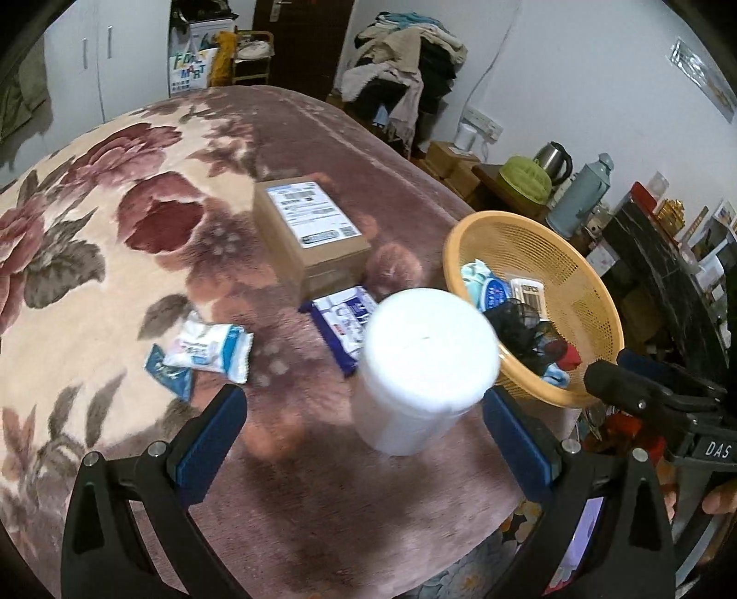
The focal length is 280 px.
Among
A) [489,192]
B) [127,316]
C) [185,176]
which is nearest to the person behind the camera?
[127,316]

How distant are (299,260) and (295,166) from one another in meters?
0.300

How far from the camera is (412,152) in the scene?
154.5 cm

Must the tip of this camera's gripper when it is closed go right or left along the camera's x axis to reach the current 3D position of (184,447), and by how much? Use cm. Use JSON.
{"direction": "left", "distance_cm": 5.5}

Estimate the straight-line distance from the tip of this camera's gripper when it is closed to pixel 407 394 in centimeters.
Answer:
4.3

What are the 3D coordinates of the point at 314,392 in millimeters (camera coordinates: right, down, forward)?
(-54, 86, 276)

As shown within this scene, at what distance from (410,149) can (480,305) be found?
54.83 inches

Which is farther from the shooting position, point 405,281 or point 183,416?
point 405,281

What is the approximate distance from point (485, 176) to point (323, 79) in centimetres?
187.4

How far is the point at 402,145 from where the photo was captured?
1.400 m

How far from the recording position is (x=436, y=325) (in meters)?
0.188

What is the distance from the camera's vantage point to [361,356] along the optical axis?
0.610 ft

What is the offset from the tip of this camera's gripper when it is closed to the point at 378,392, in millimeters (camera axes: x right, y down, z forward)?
(7, 19, 46)

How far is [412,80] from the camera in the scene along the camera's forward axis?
110.0 centimetres

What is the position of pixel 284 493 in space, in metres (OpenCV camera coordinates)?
(-0.078, 0.173, 0.215)

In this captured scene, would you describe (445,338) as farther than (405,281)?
No

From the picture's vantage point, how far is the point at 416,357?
17.1 centimetres

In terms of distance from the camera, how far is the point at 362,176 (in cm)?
49.3

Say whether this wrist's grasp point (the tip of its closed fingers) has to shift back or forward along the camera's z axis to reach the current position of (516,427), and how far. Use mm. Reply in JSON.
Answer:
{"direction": "back", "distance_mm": 51}

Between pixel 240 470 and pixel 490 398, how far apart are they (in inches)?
9.45

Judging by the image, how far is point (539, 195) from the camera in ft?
3.094

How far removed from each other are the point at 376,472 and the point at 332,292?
0.210 metres

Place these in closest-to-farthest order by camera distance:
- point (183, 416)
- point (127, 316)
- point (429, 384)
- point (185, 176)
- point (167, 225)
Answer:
point (429, 384)
point (183, 416)
point (127, 316)
point (167, 225)
point (185, 176)

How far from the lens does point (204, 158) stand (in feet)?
1.441

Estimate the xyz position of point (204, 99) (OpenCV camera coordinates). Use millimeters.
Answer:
(-559, -712, 655)

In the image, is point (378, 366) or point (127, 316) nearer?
point (378, 366)

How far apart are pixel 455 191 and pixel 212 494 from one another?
5.012 ft
